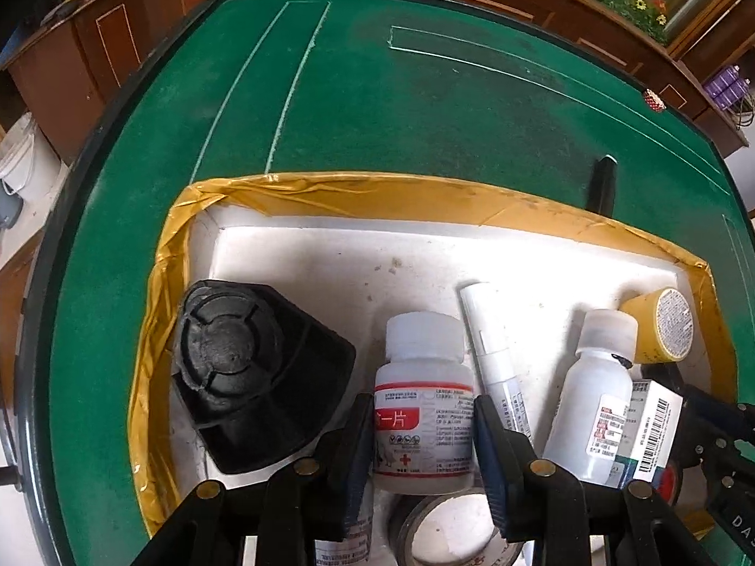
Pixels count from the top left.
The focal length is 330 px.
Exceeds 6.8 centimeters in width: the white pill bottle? no
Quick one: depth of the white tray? 13.5 centimeters
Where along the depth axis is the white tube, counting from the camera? 14.2 centimeters
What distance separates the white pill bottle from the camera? 10.0 centimeters
